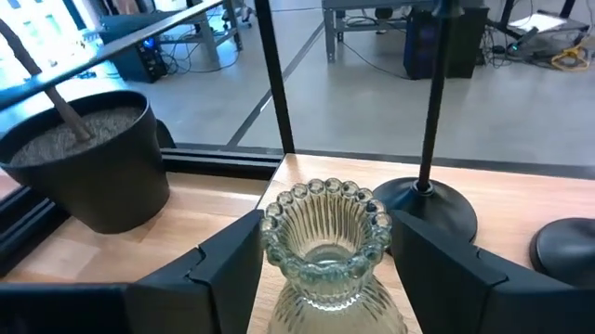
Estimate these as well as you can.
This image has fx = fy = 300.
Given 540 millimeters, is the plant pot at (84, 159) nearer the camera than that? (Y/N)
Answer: Y.
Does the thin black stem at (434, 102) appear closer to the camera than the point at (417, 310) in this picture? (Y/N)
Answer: N.
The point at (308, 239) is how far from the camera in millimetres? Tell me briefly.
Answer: The camera is 111 millimeters from the point at (308, 239).
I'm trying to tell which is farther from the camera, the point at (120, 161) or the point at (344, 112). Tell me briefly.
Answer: Probably the point at (344, 112).
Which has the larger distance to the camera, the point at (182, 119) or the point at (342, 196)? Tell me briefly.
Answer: It's the point at (182, 119).
